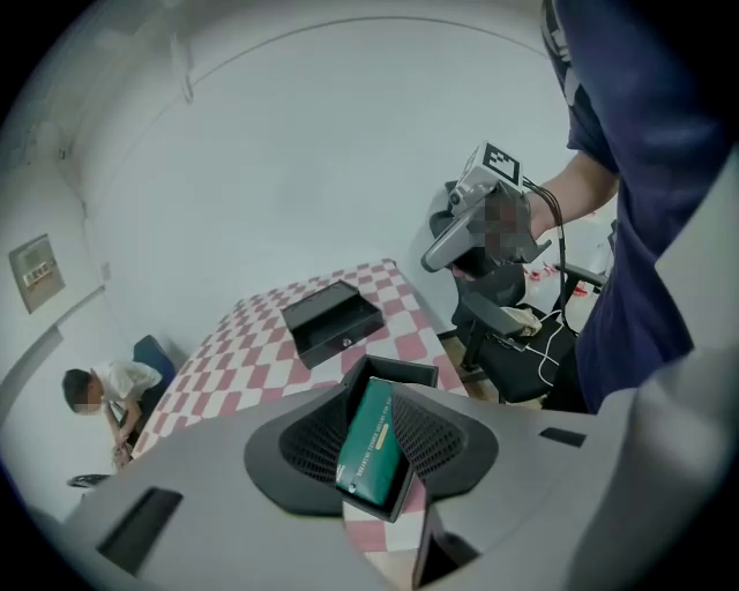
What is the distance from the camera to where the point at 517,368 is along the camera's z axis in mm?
519

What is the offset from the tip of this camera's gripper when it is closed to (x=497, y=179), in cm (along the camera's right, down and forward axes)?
(13.8, -18.8, 4.1)

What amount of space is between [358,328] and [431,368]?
0.234m

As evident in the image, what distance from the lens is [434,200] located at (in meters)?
0.805

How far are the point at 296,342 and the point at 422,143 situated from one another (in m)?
0.997

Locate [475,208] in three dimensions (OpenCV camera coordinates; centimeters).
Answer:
(11.9, -10.0, 16.7)

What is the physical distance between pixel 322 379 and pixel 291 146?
0.963 meters

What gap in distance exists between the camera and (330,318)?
1.767 ft

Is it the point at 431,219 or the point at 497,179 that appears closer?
the point at 497,179

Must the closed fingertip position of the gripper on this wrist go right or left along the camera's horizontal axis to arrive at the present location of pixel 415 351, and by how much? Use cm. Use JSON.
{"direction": "right", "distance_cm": 9.8}

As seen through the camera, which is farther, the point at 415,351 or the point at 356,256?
the point at 356,256

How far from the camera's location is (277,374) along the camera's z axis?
41.0 cm

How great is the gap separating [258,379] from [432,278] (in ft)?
3.218

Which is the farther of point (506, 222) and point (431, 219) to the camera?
point (431, 219)

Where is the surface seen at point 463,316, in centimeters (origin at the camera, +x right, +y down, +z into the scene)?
(46.5, 10.0, 79.5)

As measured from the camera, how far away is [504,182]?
0.488 feet

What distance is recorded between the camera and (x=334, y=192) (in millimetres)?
758

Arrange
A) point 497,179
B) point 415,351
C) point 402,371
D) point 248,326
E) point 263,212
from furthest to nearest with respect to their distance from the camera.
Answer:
point 263,212 → point 248,326 → point 415,351 → point 402,371 → point 497,179

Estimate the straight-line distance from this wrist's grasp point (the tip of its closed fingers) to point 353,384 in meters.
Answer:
0.164

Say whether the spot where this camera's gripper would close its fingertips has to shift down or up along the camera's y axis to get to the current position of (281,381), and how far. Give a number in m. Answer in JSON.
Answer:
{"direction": "down", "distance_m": 0.162}

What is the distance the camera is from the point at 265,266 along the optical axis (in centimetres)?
90.9

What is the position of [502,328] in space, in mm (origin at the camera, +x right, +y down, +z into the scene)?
(353, 84, 391)

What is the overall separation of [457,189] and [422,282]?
2.763 ft

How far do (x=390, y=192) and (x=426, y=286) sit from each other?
0.585 metres

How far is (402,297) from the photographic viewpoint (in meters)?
0.588

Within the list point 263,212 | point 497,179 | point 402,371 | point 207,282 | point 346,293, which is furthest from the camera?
point 207,282

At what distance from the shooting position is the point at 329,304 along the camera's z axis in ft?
1.732
